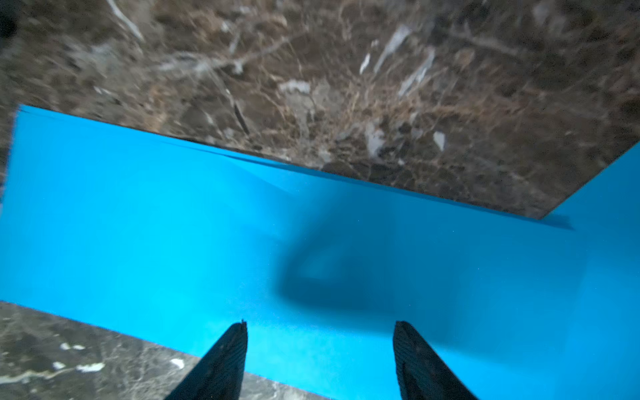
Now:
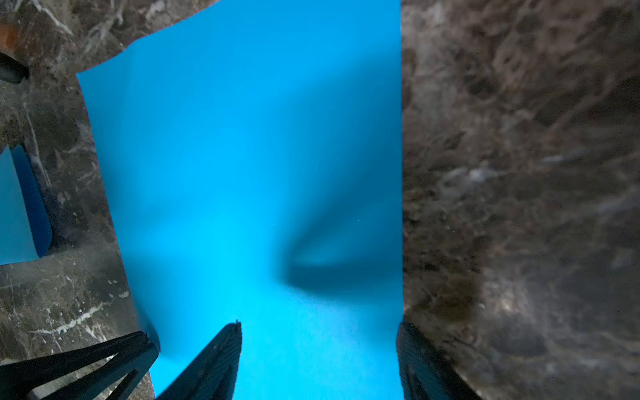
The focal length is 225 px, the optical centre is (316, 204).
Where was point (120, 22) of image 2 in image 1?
[236, 71]
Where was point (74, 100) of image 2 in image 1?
[102, 109]
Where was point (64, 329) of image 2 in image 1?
out of view
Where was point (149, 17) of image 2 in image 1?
[282, 91]
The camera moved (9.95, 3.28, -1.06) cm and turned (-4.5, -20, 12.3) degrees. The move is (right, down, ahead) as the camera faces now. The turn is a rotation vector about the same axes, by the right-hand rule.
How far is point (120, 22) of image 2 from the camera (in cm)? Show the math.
Same point in image 1: (236, 71)
Lens distortion: small, but non-square pixels can throw off triangulation
Depth ≈ 13.0 cm
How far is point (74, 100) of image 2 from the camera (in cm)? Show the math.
Same point in image 1: (102, 109)
Lens distortion: small
With the camera's turn undone = (102, 109) rotated by (4.5, 20, -12.3) degrees = (202, 143)
Parallax in x = 202 - 74 = 128 px
Pixels from centre = 202 - 316 = -114 px
Depth = (focal length · move right - pixels from centre · move ahead) / parallax = (225 · 9.95 - (-114) · (-1.06)) / 128 = (2238.75 - 120.84) / 128 = 2117.91 / 128 = 16.5 cm
